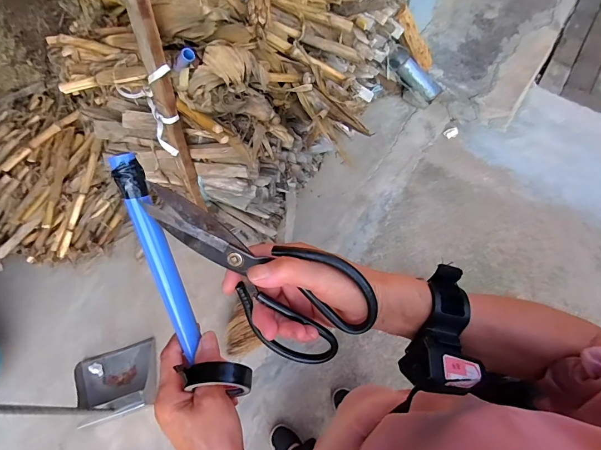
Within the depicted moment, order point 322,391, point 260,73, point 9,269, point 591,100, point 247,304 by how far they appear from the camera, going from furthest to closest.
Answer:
1. point 591,100
2. point 9,269
3. point 322,391
4. point 260,73
5. point 247,304

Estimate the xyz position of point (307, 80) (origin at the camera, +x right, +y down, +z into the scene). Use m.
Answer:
(0.015, -0.283, 0.686)

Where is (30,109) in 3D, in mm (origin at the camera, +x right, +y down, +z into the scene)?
(-1122, -483, 1503)

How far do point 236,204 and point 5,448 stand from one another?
111.1 cm

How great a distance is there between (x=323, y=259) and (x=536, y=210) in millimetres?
1561

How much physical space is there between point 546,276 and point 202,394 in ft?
5.126

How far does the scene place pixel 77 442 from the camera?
1.135 m

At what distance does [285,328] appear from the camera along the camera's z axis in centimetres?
28.2

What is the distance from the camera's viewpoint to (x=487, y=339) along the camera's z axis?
29.5 cm

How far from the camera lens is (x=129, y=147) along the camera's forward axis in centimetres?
91.1

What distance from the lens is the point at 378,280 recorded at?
0.284 metres

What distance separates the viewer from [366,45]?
3.642ft

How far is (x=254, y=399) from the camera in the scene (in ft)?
3.876

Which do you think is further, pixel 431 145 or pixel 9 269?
pixel 431 145

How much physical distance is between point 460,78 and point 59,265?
1.937 meters

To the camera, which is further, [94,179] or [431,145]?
[431,145]

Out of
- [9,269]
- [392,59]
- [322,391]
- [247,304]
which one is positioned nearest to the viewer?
[247,304]

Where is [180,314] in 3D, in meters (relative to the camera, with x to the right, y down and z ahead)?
(-0.103, 0.078, 0.305)

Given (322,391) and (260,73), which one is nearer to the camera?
(260,73)

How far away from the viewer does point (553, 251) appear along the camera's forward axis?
1377 mm

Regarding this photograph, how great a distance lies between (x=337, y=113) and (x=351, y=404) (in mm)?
518

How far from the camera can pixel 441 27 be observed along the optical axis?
1.864 metres

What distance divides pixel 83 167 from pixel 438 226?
1487mm
